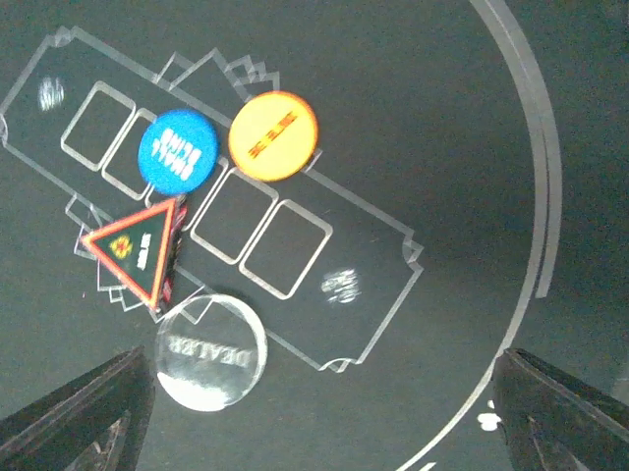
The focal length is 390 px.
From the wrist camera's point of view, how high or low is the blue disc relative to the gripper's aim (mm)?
Go 18 millimeters up.
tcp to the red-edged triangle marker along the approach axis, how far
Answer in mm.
Still 118 millimeters.
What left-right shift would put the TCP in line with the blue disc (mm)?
Around 82 millimeters left.
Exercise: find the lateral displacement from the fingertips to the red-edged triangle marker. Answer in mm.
Roughly 104 millimeters left for the red-edged triangle marker.
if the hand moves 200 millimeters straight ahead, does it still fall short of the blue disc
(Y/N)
N
